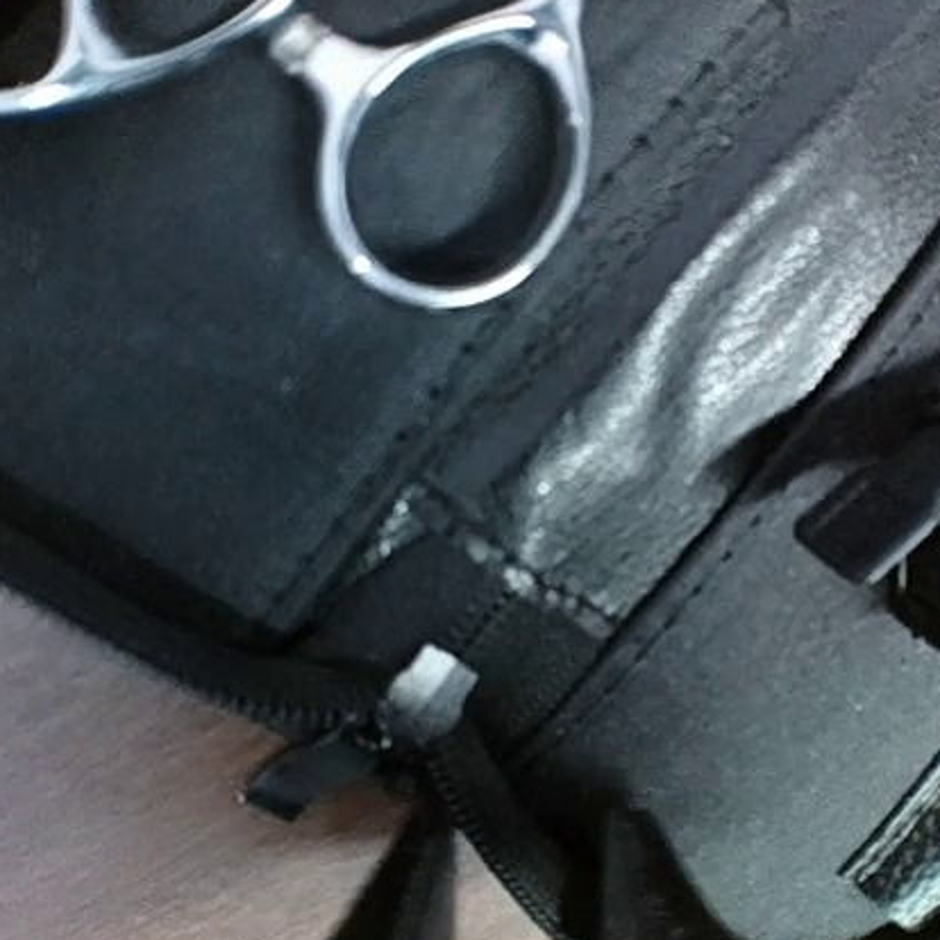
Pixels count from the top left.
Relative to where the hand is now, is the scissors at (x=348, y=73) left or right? left
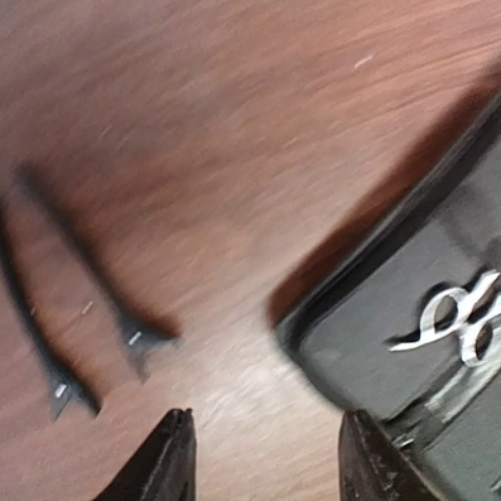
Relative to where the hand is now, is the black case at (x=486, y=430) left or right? right
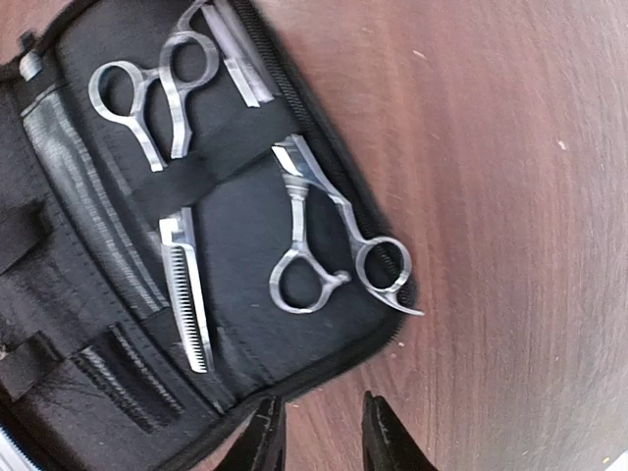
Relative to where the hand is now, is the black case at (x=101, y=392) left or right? left
